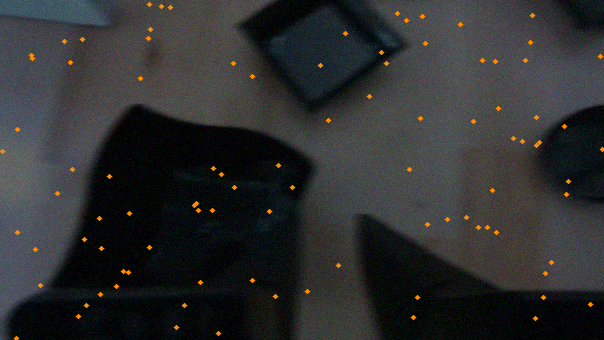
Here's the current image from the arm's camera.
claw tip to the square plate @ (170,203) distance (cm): 7.8
